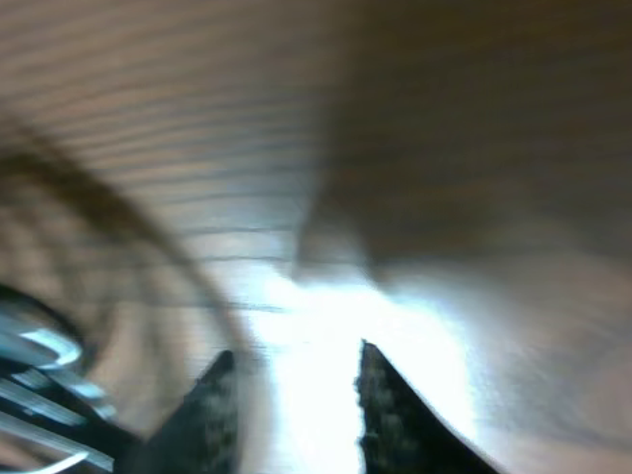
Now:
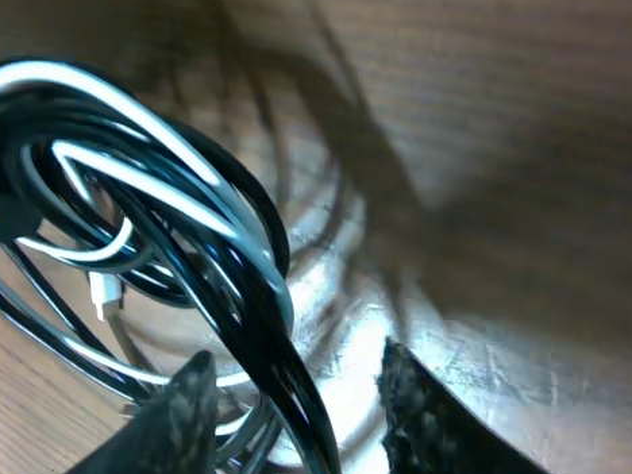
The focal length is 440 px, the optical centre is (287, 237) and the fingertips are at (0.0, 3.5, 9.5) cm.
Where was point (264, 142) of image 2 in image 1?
[28, 236]
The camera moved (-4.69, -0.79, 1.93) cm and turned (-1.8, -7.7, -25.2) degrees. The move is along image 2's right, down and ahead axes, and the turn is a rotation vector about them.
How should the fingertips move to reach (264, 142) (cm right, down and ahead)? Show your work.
In image 1: (28, 236)
Lens distortion: small
Corrected for the turn = (28, 236) rotated by (1.8, 7.7, 25.2) degrees = (126, 132)
Disparity in x = 126 - 264 = -138 px
Pixels from centre = 126 - 287 = -161 px
Depth = (focal length * move right - pixels from centre * move ahead) / disparity = (440 * (-4.69) - (-161) * 1.93) / (-138) = (-2063.6 - (-310.73)) / (-138) = -1752.87 / (-138) = 12.7 cm
Right of the camera = (x - centre x) * depth / focal length = (264 - 287) * 12.7 / 440 = -0.7 cm
Down from the camera = (y - centre y) * depth / focal length = (142 - 237) * 12.7 / 440 = -2.7 cm
Offset = (right, down, depth) - fingertips = (-0.7, -2.7, 12.7) - (0.0, 3.5, 9.5) = (-0.7, -6.2, 3.2) cm
Would closing now pinch that exact spot? no
